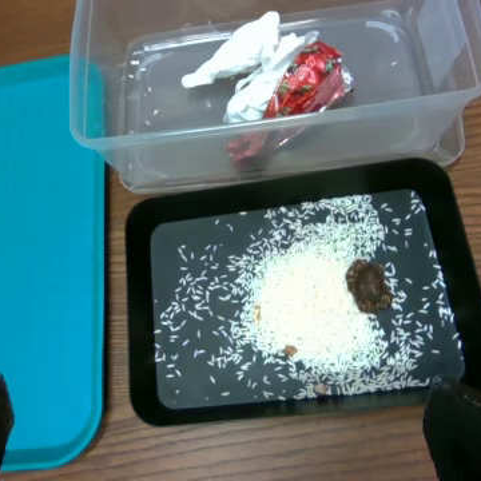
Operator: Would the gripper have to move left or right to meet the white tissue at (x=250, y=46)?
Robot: right
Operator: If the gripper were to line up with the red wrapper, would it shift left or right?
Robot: right
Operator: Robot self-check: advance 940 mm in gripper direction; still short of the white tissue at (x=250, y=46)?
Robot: no
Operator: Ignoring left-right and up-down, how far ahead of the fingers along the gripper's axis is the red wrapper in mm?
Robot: 332
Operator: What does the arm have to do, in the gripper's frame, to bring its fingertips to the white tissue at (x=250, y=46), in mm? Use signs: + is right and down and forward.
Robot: 31, -67, 382
